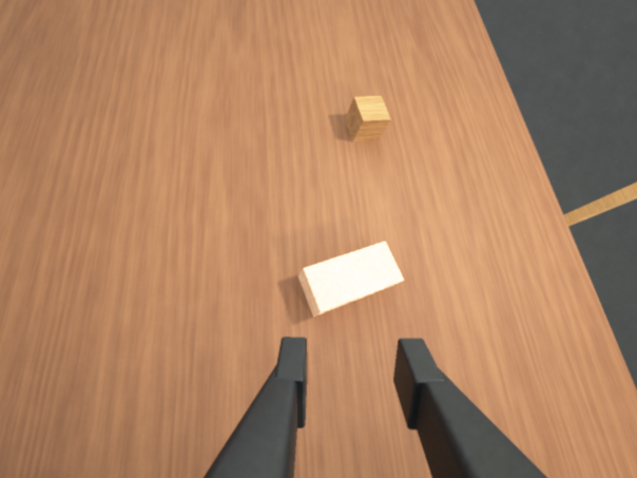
How far from the spot at (x=109, y=471) is the cube at (x=367, y=118)? I need it in centimetres. Digits only.
39

How far is the cube at (x=367, y=118) from me, looking through this camera? I need it in centimetres. Digits only.
34

Quick check: how far is the spot at (x=109, y=412) from the box at (x=349, y=278)? I need it in centimetres. Digits only.
21

the depth at the spot at (x=109, y=412)? I need it in centimetres. Digits only.
22

Depth estimate for the box at (x=349, y=278), please. I need it in centimetres. Digits only.
27

How far is the spot at (x=387, y=50) from me, looking through this camera? I need it in centimetres. Digits only.
45

what is distance of the spot at (x=496, y=131) to the camera
I need it in centimetres. Digits only.
44

